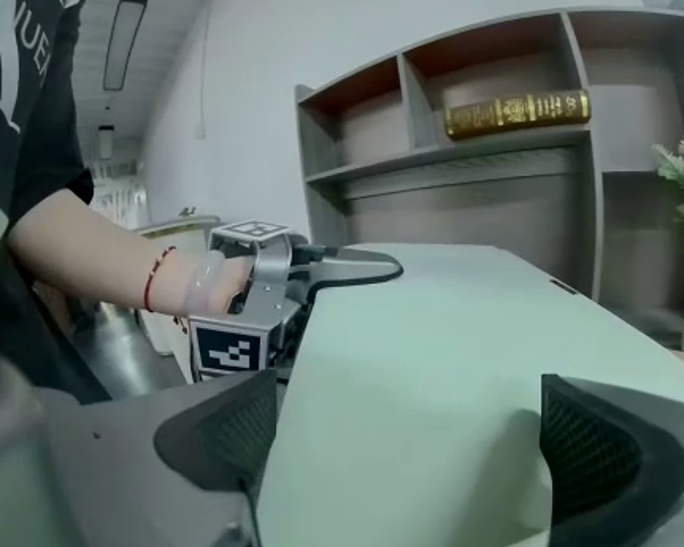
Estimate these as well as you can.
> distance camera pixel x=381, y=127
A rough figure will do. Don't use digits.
Five hundred fifty-six millimetres.
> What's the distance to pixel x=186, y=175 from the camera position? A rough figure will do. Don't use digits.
One thousand six hundred six millimetres.
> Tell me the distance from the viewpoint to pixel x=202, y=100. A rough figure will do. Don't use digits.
One thousand two hundred forty-five millimetres.
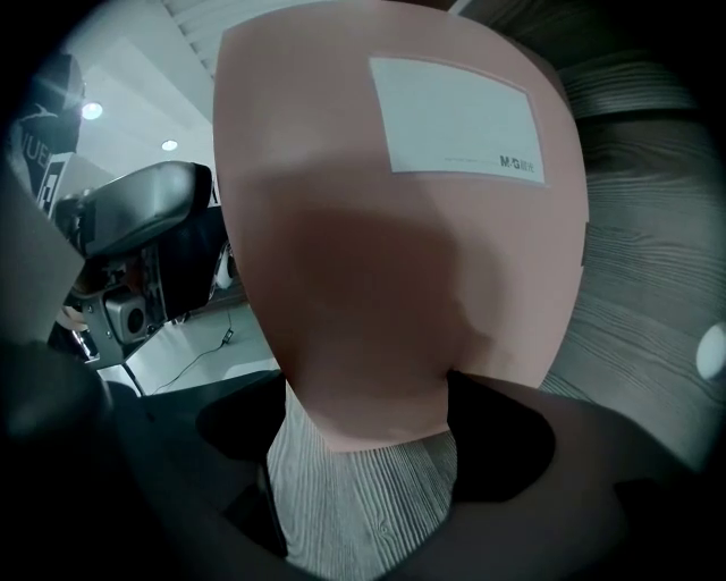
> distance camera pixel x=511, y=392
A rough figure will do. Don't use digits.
Forty-five millimetres.
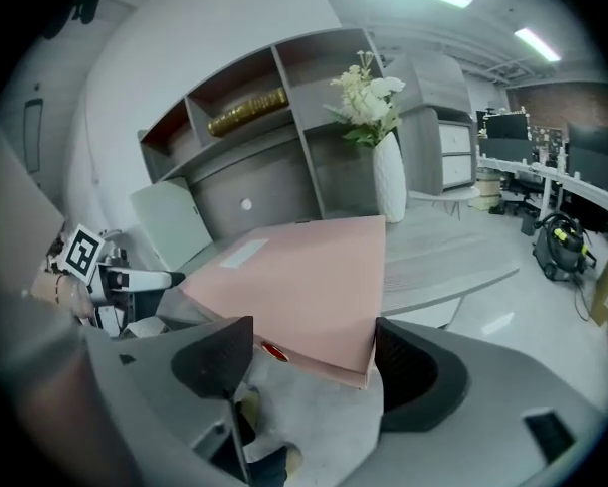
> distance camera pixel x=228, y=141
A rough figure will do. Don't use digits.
Three hundred ninety-five millimetres.
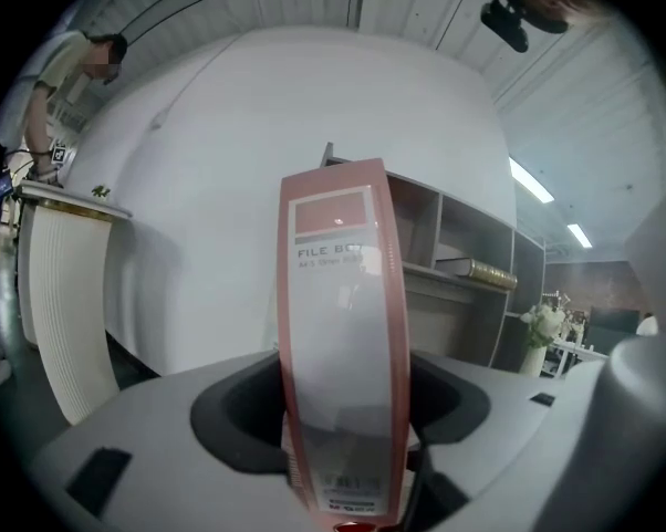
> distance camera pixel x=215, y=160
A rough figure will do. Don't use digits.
Five hundred two millimetres.
